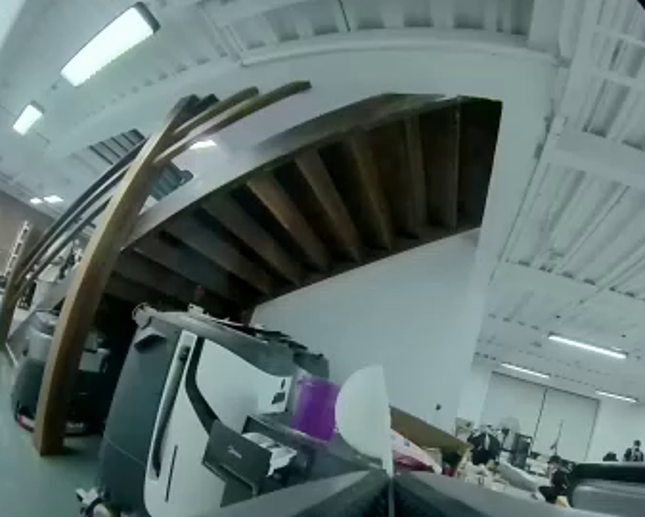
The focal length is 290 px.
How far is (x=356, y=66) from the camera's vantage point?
1.353 metres

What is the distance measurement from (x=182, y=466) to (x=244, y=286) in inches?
70.02

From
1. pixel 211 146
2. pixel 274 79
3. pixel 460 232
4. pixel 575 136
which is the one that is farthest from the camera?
pixel 460 232

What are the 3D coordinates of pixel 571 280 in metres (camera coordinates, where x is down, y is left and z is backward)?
(0.098, -2.459, -2.260)

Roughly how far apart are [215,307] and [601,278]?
3.619 metres

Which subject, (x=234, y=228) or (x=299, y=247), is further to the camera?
(x=299, y=247)

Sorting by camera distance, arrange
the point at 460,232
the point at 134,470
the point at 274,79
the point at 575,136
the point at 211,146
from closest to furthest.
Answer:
the point at 134,470
the point at 575,136
the point at 274,79
the point at 211,146
the point at 460,232

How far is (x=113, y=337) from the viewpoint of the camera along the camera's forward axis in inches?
73.92

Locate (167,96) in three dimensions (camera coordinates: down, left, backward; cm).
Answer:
(-123.3, 117.2, -208.3)

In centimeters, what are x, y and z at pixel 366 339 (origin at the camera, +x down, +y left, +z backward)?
(62.1, -32.9, -214.6)

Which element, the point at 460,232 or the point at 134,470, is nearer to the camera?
the point at 134,470

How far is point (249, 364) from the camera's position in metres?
1.068

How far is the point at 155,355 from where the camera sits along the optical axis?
3.610 ft

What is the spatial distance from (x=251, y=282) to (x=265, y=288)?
175mm

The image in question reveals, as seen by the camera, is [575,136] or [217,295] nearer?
[575,136]

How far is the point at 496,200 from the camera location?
1.700 meters

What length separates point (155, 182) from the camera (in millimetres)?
1823

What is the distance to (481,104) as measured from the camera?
4.420 feet

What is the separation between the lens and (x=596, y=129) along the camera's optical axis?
3.730ft

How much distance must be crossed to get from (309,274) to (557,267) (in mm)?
2382

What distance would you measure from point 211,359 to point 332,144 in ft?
3.841

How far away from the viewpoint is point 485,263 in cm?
241.0

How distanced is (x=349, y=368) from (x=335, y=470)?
4.905ft
